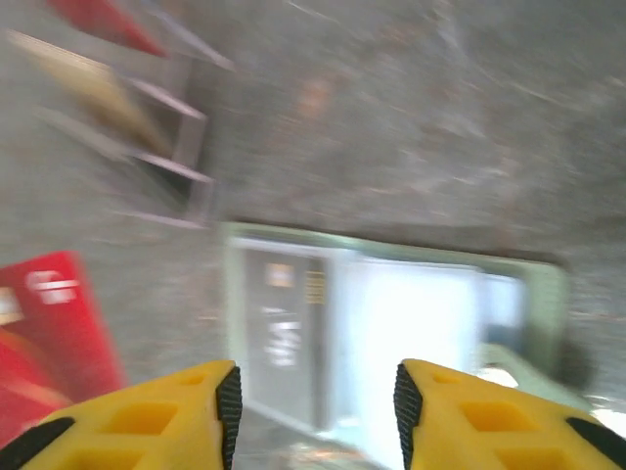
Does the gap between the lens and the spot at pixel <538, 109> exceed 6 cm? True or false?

true

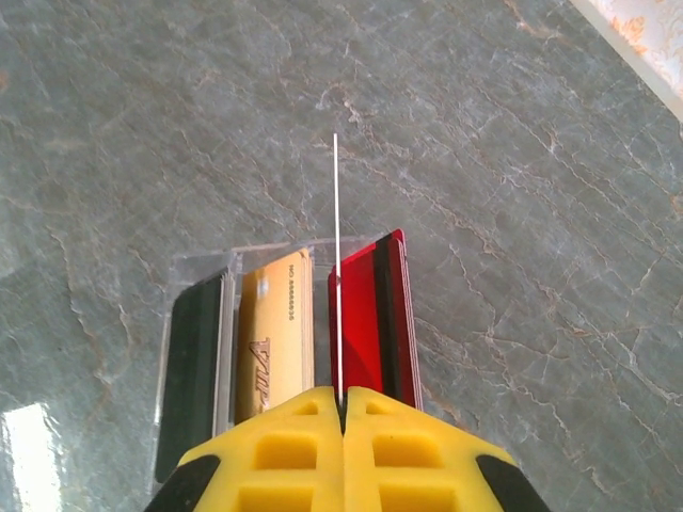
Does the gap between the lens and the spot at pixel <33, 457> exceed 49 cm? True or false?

false

